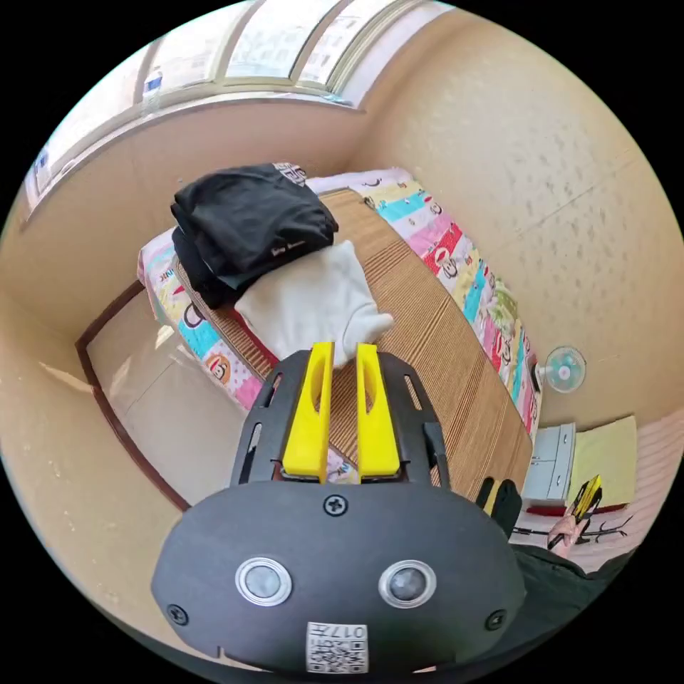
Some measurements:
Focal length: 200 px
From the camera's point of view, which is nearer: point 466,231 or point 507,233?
point 507,233
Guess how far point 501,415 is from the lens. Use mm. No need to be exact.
800 mm
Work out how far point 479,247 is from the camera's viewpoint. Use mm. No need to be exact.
1127 mm
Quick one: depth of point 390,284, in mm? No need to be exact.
655 mm
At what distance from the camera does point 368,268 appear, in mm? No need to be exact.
630 mm
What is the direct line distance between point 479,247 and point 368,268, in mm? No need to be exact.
1098 mm
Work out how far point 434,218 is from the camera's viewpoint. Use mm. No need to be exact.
1004 mm
